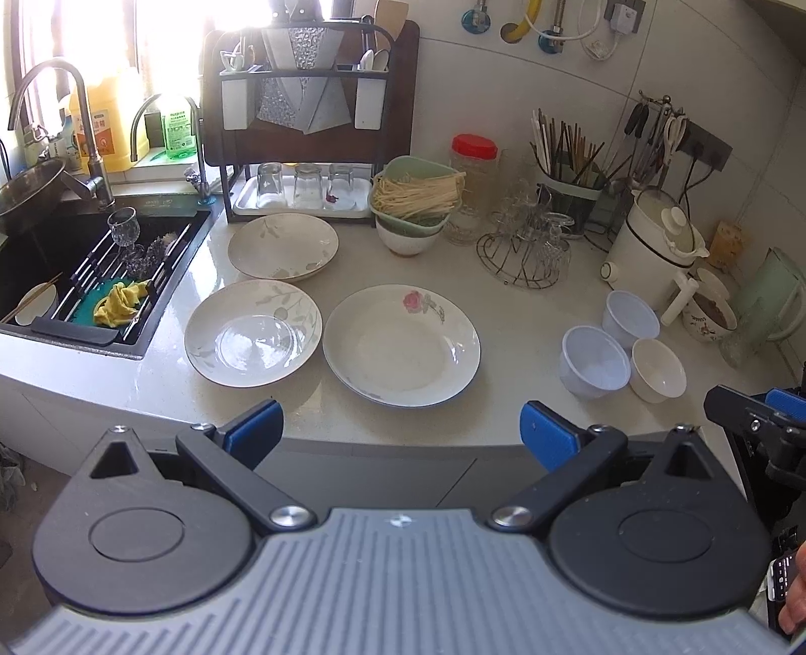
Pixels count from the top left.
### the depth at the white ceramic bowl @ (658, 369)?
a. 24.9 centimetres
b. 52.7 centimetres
b

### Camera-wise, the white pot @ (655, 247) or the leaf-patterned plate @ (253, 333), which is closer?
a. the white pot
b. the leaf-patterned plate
b

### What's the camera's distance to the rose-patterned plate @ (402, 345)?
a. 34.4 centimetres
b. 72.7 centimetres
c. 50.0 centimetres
c

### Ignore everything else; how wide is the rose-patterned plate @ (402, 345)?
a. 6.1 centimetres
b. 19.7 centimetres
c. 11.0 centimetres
b

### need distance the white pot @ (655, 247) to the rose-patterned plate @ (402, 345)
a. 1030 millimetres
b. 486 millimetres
b

